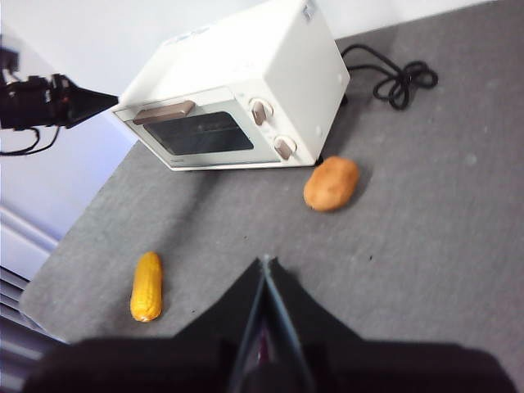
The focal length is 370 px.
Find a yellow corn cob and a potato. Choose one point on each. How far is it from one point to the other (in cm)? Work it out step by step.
Yellow corn cob: pixel (146, 296), depth ≈ 58.0 cm
Potato: pixel (332, 183), depth ≈ 50.6 cm
Difference in the image plane ≈ 32.9 cm
Depth difference = 58.0 - 50.6 = 7.4 cm
Total distance = sqrt(difference in the image plane^2 + depth difference^2) = sqrt(32.9^2 + 7.4^2) = 33.7 cm
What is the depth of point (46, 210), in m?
1.450
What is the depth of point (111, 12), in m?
0.986
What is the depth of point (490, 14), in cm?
62.6
